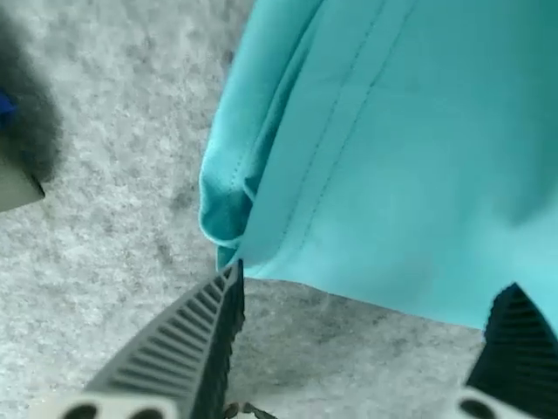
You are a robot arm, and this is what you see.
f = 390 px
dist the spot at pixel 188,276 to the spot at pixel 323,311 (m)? about 0.063 m
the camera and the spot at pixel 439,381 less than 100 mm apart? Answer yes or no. no
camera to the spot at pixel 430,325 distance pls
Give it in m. about 0.184 m
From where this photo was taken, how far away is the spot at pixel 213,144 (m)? about 0.125 m
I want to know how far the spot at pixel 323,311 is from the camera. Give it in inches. about 7.1 in
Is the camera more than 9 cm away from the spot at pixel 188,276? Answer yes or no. yes
